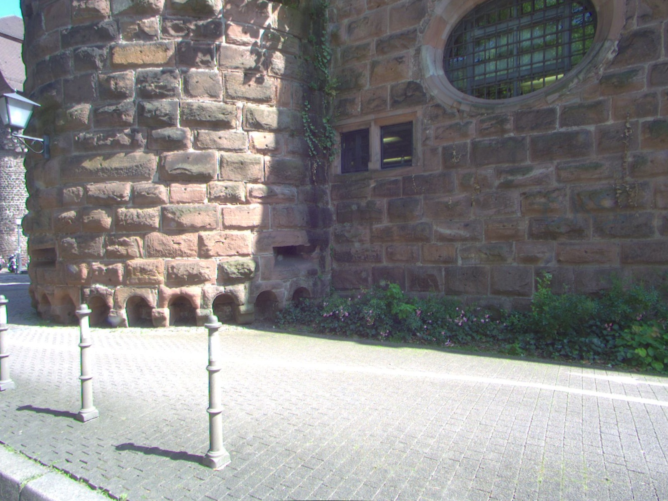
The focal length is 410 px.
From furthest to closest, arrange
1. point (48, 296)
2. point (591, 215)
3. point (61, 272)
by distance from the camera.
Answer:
point (48, 296), point (61, 272), point (591, 215)

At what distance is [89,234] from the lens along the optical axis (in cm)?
678

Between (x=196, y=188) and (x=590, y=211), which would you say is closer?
(x=590, y=211)

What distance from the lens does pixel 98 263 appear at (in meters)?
6.74

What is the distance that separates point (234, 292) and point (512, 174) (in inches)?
191

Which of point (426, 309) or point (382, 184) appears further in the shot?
point (382, 184)

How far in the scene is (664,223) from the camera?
566 centimetres

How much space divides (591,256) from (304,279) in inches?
181

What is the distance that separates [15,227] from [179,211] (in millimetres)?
37038

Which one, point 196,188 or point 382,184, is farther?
point 382,184

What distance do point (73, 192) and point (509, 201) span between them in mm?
7202

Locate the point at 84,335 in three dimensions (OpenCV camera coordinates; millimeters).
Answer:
(-3856, 1260, 6201)

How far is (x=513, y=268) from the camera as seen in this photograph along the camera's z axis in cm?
655

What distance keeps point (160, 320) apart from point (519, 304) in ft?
19.0

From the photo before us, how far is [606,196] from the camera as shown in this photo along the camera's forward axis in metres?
5.91

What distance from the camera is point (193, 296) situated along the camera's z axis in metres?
6.69

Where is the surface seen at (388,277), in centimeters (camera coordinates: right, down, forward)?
(98, 48, 754)

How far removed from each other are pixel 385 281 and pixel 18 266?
26.6 m

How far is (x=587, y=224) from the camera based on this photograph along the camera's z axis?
19.9 feet

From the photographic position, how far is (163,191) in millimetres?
6597

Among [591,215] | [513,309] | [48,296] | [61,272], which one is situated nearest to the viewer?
[591,215]

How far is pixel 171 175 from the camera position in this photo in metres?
6.66

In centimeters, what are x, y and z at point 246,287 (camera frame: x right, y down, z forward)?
(-151, 62, 702)
